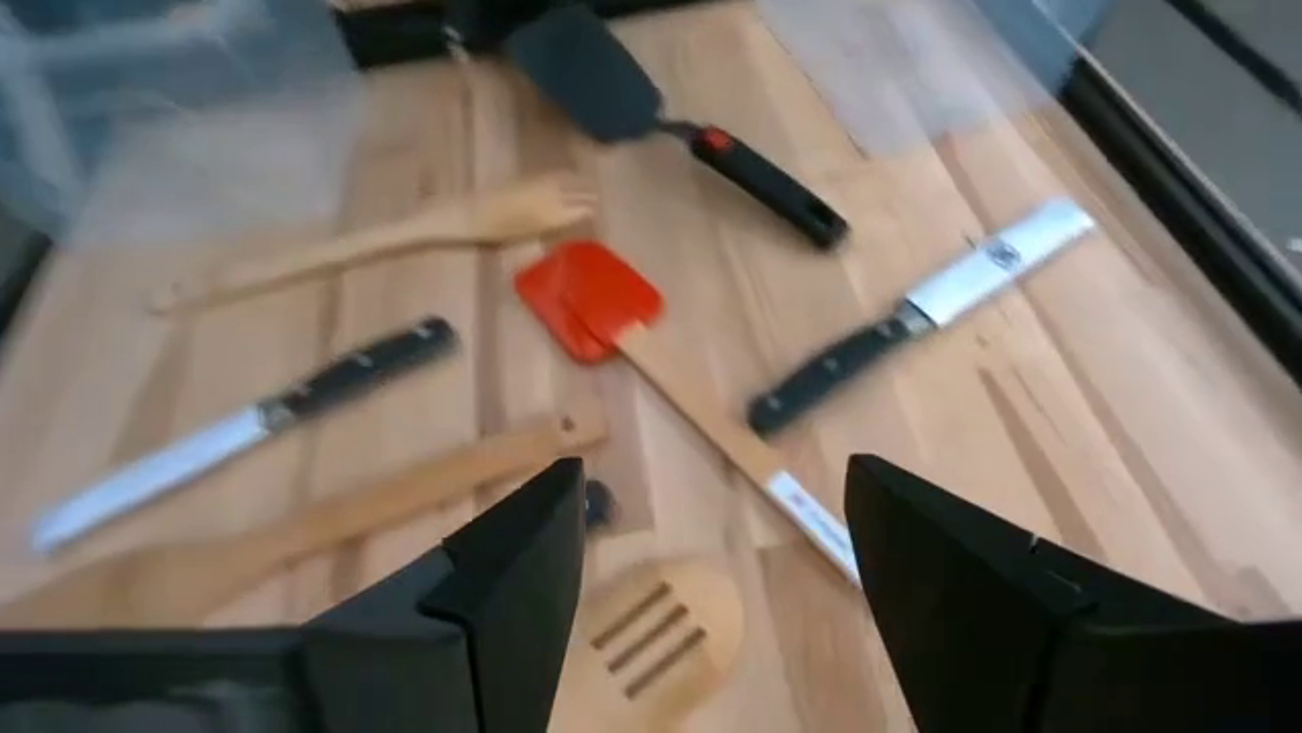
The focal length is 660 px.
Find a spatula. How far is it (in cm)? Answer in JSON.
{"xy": [151, 589], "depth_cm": 32.3}
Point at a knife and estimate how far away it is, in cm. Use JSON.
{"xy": [403, 349], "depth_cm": 38.0}
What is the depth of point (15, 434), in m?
0.388
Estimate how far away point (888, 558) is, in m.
0.090
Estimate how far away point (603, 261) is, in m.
0.409
